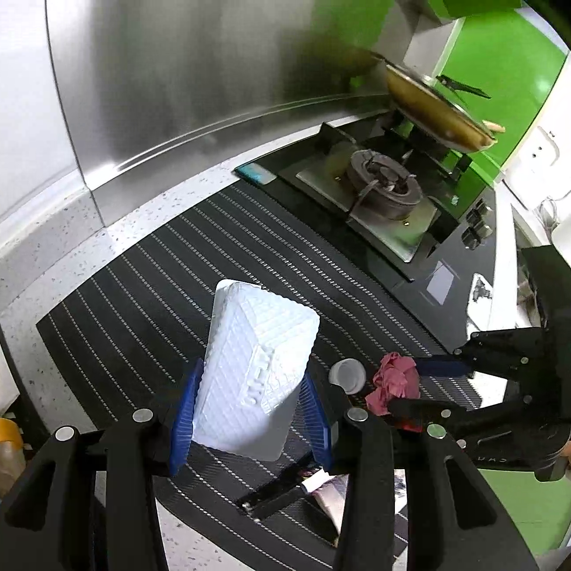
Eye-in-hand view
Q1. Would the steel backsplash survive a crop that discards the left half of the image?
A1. no

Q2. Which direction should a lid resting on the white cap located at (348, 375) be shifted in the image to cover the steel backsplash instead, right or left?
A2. left

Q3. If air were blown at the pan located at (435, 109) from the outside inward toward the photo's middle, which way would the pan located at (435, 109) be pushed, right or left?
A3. left

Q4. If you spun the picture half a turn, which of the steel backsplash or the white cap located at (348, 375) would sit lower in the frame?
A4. the steel backsplash

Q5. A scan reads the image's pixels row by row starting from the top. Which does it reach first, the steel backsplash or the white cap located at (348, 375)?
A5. the steel backsplash

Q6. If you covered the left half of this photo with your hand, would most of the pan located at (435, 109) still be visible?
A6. yes

